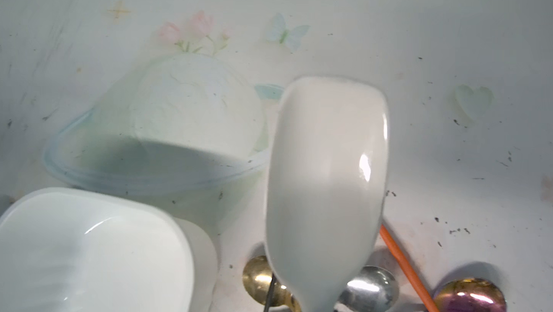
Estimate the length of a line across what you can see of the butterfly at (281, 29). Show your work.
Actual span ~ 3.8 cm
Endpoints: (270, 24), (300, 39)
Span in the image = sqrt((300 - 270)**2 + (39 - 24)**2) = 34 px
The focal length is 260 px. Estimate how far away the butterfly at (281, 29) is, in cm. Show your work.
Distance = focal length * actual span / span in the image = 260 * 3.8 / 34 = 29.1 cm
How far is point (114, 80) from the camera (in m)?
0.286
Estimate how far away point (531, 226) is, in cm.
22.7
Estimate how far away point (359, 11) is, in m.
0.276
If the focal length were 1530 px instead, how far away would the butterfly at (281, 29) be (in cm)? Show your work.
Distance = focal length * actual span / span in the image = 1530 * 3.8 / 34 = 171.0 cm
